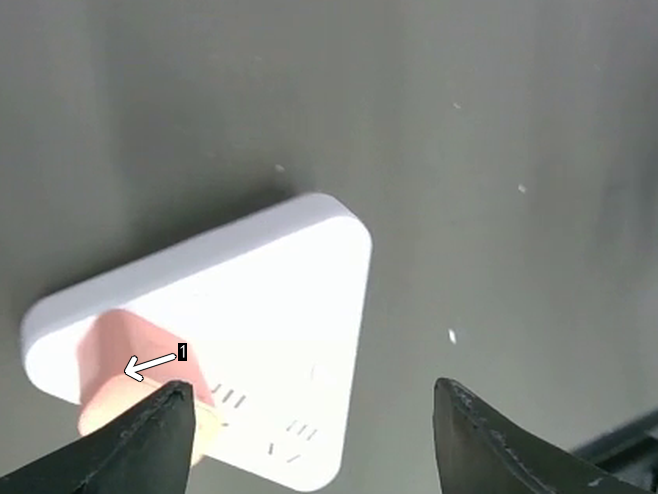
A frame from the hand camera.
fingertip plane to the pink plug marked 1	21 mm
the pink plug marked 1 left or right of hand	left
